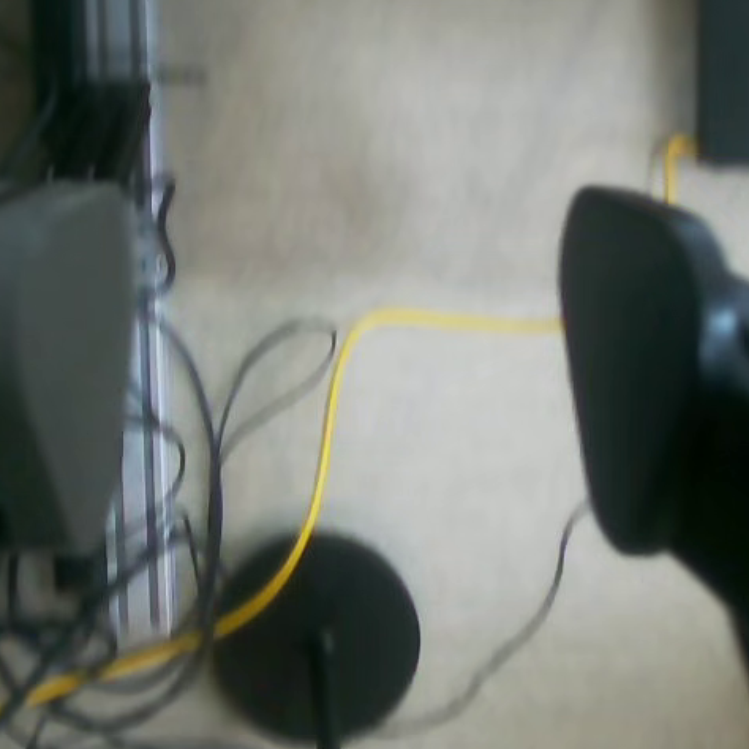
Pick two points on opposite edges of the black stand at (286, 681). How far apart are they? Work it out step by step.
Actual size ≈ 19.0 cm
Endpoints: (216, 657), (387, 716)
Size in the image = √((387 − 216)² + (716 − 657)²) = 181 px
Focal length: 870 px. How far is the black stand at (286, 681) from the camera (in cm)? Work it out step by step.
Depth = focal length × actual size ÷ size in the image = 870 × 19.0 ÷ 181 = 91.3 cm
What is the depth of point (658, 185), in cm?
91.1
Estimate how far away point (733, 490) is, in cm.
8.0
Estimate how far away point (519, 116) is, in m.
0.893
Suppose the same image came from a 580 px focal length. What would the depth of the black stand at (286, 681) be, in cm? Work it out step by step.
Depth = focal length × actual size ÷ size in the image = 580 × 19.0 ÷ 181 = 60.9 cm
